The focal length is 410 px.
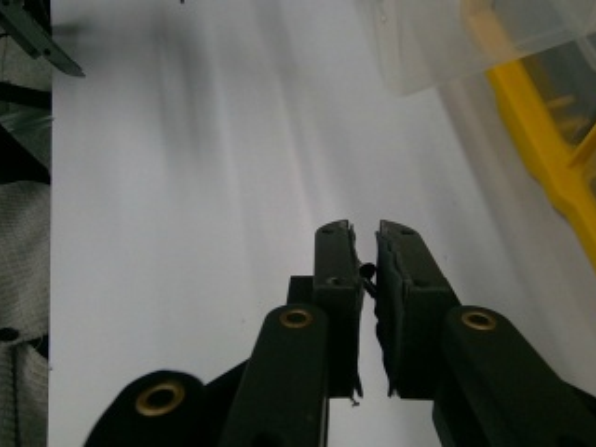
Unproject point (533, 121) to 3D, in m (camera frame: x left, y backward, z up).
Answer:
(-0.136, -0.224, 0.059)

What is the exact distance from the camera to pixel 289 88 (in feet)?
1.007

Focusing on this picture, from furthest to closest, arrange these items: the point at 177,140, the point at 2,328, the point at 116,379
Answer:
the point at 2,328 → the point at 177,140 → the point at 116,379

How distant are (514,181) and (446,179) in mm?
41

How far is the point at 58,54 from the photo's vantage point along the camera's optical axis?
219 mm

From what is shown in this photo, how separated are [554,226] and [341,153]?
0.452ft

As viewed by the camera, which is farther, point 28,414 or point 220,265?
point 28,414

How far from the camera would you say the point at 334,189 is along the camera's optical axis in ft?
0.875

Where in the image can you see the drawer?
(449, 36)

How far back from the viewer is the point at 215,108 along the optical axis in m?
0.316

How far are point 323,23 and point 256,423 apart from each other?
0.332 m

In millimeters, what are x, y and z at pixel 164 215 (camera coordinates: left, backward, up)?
(93, -290, 6)

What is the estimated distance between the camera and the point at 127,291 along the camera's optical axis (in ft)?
0.900

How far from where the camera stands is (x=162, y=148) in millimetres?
314

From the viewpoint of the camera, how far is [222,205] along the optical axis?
0.926 ft

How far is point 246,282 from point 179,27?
244 millimetres

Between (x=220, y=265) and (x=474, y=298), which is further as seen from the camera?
(x=220, y=265)

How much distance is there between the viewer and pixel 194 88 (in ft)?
1.080
